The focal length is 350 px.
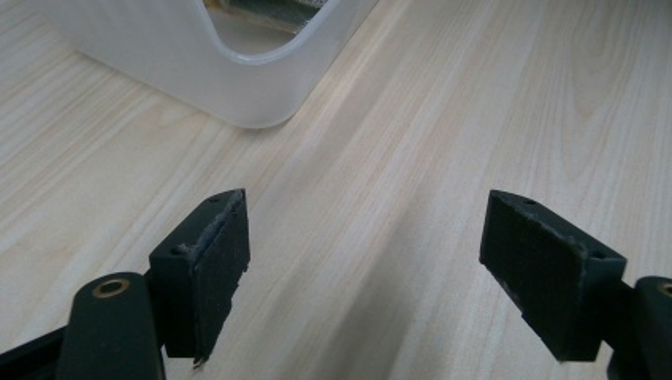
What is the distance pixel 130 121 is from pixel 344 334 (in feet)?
0.447

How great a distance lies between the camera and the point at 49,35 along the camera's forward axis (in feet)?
0.594

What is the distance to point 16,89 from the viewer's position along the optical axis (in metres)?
0.165

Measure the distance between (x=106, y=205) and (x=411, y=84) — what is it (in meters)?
0.154

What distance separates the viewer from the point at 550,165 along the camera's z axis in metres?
0.164

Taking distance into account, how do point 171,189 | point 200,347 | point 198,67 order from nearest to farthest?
point 200,347 < point 198,67 < point 171,189

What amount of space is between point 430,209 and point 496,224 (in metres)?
0.069

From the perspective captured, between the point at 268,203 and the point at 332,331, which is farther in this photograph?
the point at 268,203

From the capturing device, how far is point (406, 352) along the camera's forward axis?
12.5cm

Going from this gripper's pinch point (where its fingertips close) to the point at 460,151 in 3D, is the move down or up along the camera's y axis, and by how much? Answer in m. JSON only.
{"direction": "up", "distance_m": 0.026}

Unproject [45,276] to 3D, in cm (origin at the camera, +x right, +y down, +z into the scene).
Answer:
(-11.0, 3.3, 12.9)

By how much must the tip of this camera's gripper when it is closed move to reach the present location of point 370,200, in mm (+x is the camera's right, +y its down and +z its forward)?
(5, -3, 37)

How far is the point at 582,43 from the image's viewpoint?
20.5 cm

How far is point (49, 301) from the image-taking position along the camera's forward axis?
0.125 m

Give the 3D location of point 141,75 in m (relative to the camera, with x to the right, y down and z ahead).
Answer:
(-0.089, -0.053, 0.156)

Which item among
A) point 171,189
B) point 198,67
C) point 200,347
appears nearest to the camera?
point 200,347

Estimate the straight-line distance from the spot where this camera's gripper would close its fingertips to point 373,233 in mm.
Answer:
33

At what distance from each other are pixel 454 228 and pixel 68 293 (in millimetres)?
153

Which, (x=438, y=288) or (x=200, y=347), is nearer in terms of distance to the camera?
(x=200, y=347)

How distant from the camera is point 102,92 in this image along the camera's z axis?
16.7 centimetres

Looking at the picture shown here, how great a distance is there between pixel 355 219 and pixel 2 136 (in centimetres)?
16.2

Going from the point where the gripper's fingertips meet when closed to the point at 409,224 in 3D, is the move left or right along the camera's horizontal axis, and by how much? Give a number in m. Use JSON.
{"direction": "right", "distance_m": 0.022}

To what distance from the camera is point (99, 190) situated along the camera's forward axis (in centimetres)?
14.5

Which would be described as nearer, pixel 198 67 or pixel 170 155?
pixel 198 67

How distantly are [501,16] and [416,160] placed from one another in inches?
4.92

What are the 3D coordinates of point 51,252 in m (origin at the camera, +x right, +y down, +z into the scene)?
(-0.111, 0.024, 0.133)

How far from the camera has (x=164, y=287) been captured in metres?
0.064
